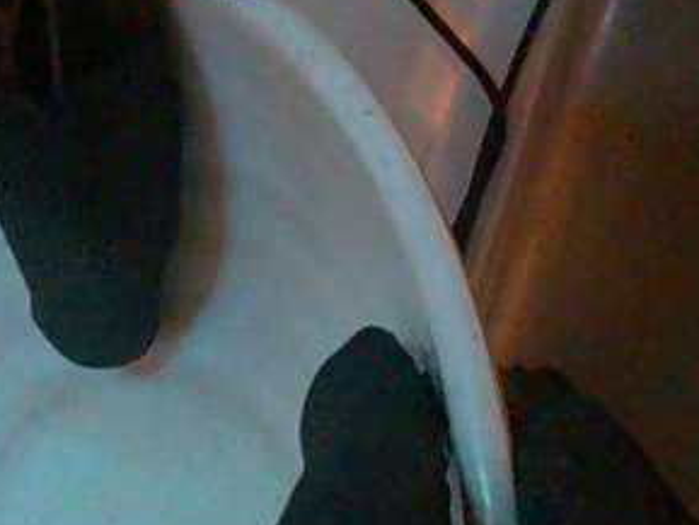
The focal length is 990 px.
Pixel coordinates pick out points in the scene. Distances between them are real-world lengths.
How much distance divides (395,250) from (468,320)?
12 millimetres

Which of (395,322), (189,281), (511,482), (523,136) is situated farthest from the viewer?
(523,136)

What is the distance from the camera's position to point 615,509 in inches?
2.63

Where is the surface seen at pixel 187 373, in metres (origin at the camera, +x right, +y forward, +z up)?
(-0.023, 0.138, -0.016)

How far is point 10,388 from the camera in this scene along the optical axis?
15.8 centimetres

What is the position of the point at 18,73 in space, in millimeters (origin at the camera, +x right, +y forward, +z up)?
(-37, 114, 21)

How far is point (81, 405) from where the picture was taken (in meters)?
0.151

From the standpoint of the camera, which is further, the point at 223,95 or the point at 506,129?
the point at 506,129

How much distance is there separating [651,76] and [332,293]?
32.9 centimetres

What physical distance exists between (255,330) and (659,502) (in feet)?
0.232

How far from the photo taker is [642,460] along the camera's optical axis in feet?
0.238

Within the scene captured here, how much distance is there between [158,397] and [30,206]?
0.034m

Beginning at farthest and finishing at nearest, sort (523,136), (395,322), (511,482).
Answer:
1. (523,136)
2. (395,322)
3. (511,482)

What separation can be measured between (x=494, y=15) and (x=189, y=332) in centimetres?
41.5

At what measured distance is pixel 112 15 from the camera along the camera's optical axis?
0.108 metres

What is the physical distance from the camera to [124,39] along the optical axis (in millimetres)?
111

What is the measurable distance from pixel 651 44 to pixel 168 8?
0.335 m

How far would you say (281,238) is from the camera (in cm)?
12.2

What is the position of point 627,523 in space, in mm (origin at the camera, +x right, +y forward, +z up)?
(19, 66, -18)

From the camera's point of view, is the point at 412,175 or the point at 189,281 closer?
the point at 412,175

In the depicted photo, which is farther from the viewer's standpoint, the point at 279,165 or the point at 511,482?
the point at 279,165

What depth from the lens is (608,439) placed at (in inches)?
2.91

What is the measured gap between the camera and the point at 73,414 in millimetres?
152
